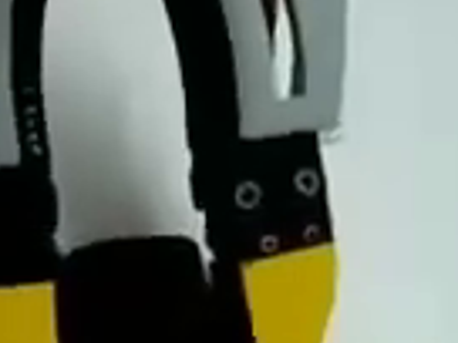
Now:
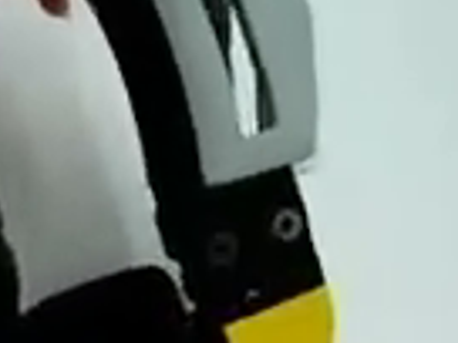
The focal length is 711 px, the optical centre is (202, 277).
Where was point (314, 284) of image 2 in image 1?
[324, 240]
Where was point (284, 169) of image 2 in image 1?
[310, 134]
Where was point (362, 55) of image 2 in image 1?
[391, 94]
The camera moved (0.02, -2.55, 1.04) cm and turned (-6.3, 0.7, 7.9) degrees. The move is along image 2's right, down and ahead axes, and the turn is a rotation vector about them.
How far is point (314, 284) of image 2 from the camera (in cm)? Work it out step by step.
Same point in image 1: (324, 240)
Lens distortion: small
Corrected for the turn = (324, 240) rotated by (6.3, -0.7, -7.9) degrees = (305, 145)
Disparity in y = 145 - 284 = -139 px
Pixels from centre = 145 - 277 = -132 px
Depth = (focal length * move down - pixels from centre * move ahead) / disparity = (711 * (-2.55) - (-132) * 1.04) / (-139) = (-1813.05 - (-137.28)) / (-139) = -1675.77 / (-139) = 12.1 cm
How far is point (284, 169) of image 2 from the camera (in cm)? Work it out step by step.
Same point in image 1: (310, 134)
Lens distortion: small
Corrected for the turn = (310, 134) rotated by (6.3, -0.7, -7.9) degrees = (278, 38)
Disparity in y = 38 - 169 = -131 px
Pixels from centre = 38 - 277 = -239 px
Depth = (focal length * move down - pixels from centre * move ahead) / disparity = (711 * (-2.55) - (-239) * 1.04) / (-131) = (-1813.05 - (-248.56)) / (-131) = -1564.49 / (-131) = 11.9 cm
